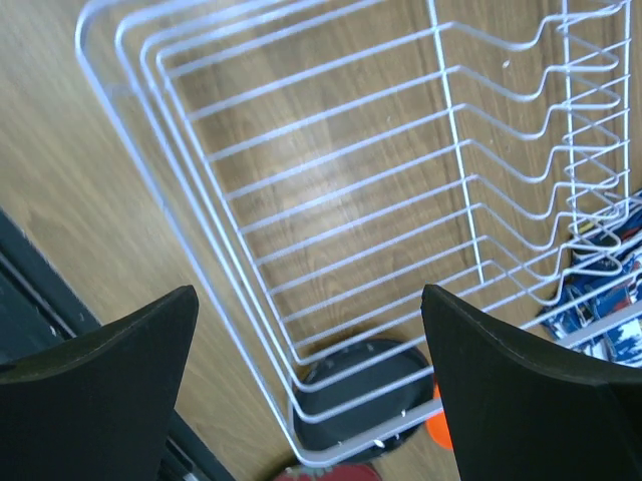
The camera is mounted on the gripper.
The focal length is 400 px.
**How far does the camera sit from the black plate located at (353, 383)?**
Roughly 15.4 inches.

**Do you think the spot at pixel (477, 371) or the spot at pixel (285, 333) is closer to the camera?**
The spot at pixel (477, 371).

**How far away from the viewer does the spot at pixel (550, 138) sit?**
Roughly 14.6 inches.

